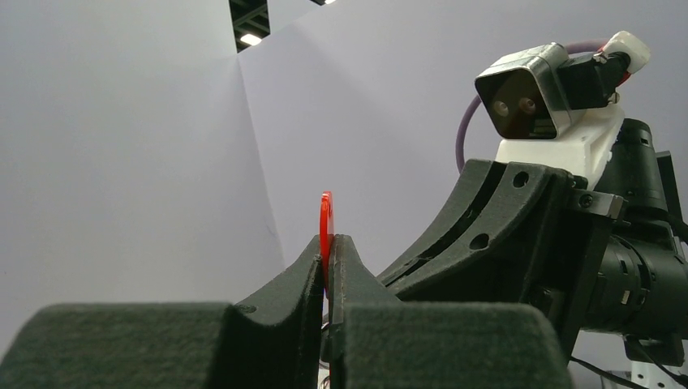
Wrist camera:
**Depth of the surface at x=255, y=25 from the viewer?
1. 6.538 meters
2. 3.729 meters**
2

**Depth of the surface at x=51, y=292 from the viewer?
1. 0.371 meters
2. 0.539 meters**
2

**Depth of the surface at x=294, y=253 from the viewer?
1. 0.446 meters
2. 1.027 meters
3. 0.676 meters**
2

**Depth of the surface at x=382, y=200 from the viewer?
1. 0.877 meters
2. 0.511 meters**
1

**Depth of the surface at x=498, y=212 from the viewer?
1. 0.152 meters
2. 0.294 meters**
1

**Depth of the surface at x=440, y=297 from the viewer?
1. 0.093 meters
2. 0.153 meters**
2

